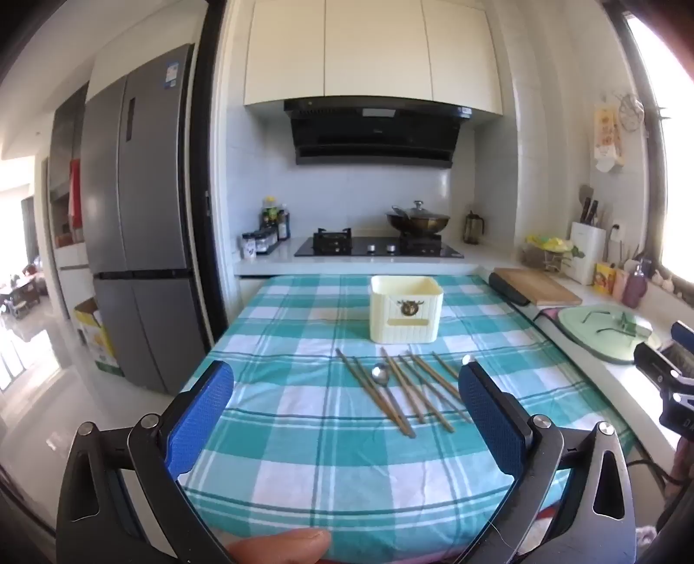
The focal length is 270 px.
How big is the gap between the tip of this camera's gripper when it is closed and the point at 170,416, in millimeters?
86

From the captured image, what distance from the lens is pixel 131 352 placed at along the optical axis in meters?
1.185

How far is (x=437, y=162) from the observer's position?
1316 millimetres

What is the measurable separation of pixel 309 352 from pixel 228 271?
622 millimetres

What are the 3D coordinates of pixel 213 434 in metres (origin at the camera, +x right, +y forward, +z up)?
(-0.207, 0.338, -0.232)

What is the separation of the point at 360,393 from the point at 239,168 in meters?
1.050

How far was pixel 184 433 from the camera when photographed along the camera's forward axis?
6.6 cm

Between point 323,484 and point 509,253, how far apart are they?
4.066 feet

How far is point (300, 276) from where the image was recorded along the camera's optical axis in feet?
3.394

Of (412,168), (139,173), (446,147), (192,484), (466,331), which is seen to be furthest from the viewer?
(412,168)

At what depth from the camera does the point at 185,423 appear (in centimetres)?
6.8

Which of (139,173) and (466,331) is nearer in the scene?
(466,331)

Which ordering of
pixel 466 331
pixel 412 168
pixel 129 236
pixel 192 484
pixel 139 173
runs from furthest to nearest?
pixel 412 168
pixel 129 236
pixel 139 173
pixel 466 331
pixel 192 484

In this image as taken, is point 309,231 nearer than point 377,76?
No

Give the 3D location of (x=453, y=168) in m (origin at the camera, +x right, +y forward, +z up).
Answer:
(0.653, 1.405, 0.711)

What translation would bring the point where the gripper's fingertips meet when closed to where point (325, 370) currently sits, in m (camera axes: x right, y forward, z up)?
(-0.038, 0.386, -0.131)

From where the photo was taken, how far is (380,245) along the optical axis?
1278mm

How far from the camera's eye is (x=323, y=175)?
1.449 metres

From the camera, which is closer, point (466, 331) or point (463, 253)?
point (466, 331)

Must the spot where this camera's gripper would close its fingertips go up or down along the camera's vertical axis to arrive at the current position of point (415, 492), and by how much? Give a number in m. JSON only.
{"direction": "down", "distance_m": 0.225}

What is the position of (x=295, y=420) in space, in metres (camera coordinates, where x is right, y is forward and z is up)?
(-0.080, 0.389, -0.215)

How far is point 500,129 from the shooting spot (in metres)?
1.012

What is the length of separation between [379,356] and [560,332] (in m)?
0.462

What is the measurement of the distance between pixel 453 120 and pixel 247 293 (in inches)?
51.54

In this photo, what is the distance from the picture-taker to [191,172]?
0.835 m

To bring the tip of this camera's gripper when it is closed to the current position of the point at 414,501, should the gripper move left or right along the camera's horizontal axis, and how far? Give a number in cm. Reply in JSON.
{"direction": "right", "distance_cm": 8.6}

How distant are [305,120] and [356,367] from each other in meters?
1.190
